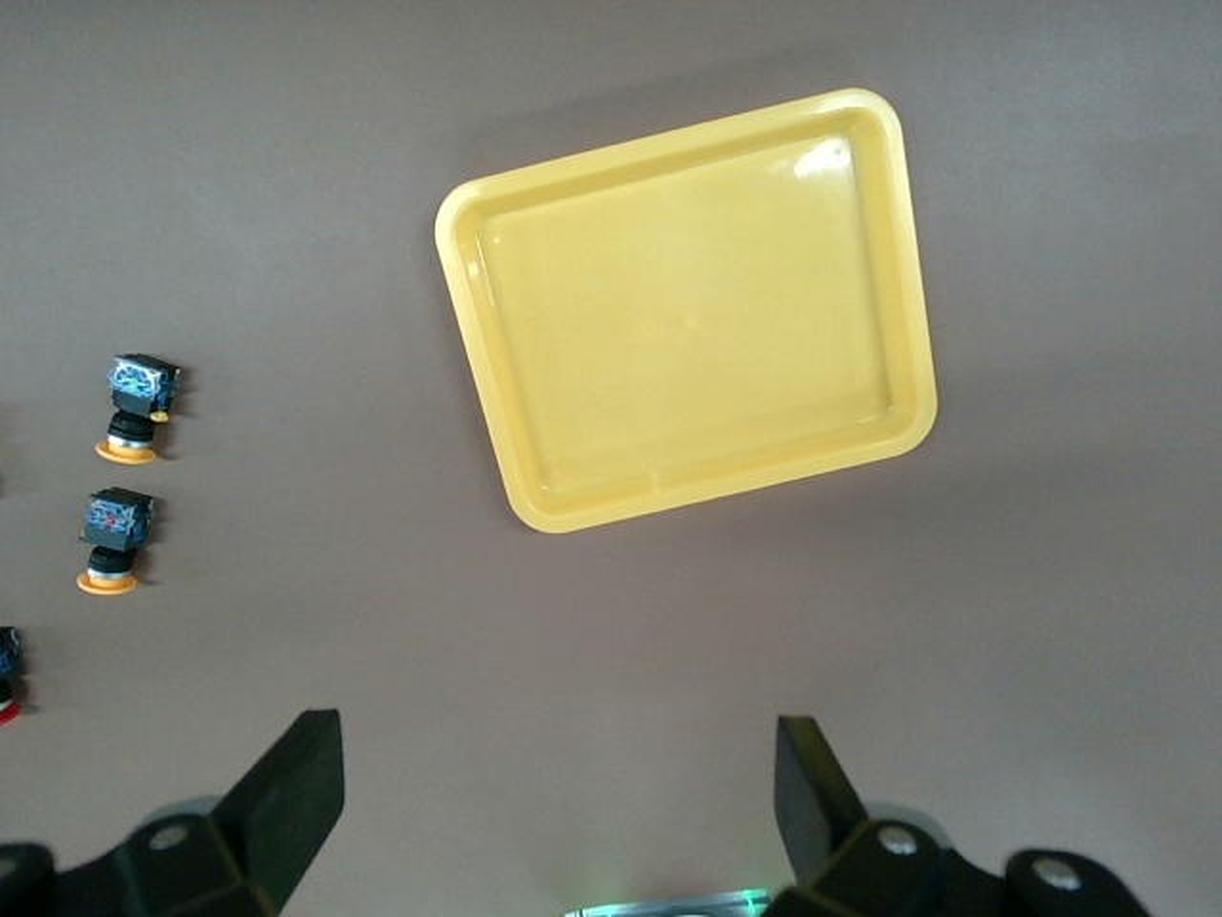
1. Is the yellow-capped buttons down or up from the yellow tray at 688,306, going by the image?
down
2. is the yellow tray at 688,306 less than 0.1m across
nope
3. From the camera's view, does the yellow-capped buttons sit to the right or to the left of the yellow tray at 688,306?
left
